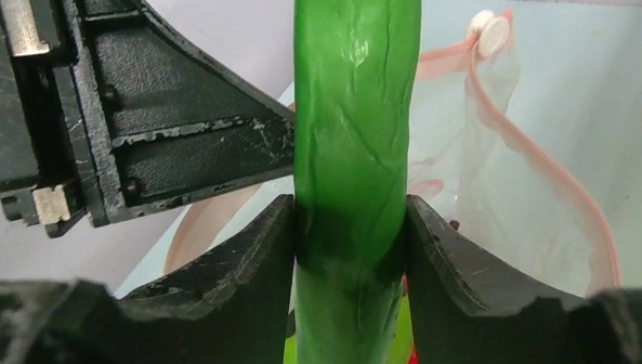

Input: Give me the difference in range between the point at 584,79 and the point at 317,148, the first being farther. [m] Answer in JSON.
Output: {"answer_m": 0.388}
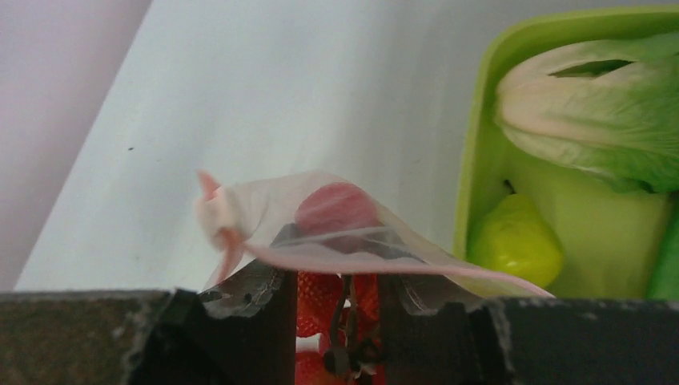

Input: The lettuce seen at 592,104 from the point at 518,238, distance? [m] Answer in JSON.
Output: {"answer_m": 0.123}
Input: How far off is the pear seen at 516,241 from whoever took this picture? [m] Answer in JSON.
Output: {"answer_m": 0.268}
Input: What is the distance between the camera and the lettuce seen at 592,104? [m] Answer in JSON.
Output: {"answer_m": 0.272}
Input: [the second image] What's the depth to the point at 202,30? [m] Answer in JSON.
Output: {"answer_m": 0.522}
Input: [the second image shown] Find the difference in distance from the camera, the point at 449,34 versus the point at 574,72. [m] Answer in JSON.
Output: {"answer_m": 0.136}
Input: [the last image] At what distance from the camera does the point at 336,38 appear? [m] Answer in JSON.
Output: {"answer_m": 0.457}
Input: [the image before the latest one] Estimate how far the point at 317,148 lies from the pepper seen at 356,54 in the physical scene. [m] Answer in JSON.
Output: {"answer_m": 0.025}
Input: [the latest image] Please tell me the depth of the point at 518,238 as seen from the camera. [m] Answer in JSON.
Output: {"answer_m": 0.268}
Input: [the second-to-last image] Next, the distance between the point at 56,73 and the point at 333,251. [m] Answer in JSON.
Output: {"answer_m": 0.092}
